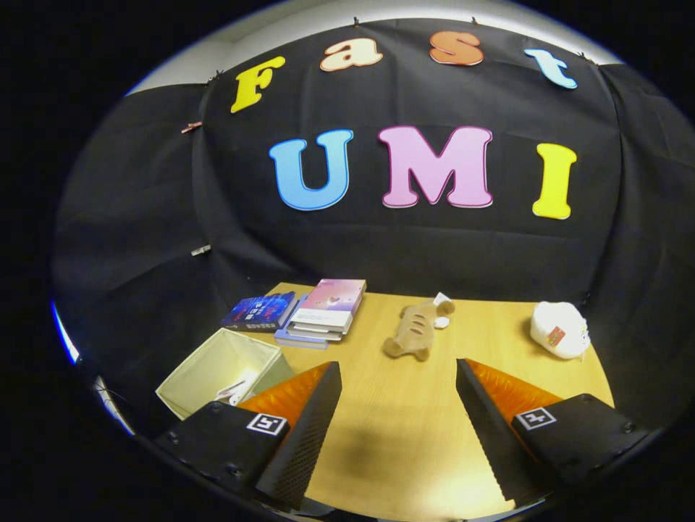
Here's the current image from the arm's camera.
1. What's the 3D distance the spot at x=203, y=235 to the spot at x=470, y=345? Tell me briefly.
I'd say 1.266 m.
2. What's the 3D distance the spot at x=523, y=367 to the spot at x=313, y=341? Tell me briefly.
I'd say 0.543 m.
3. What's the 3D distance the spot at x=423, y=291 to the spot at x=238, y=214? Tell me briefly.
I'd say 0.910 m.
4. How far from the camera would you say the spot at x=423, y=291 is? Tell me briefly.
Depth: 0.842 m.
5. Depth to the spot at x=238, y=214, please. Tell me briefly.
The spot at x=238, y=214 sits about 1.030 m away.
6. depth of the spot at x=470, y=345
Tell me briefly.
It's 0.510 m away.
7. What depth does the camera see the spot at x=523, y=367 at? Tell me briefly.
I'd say 0.383 m.
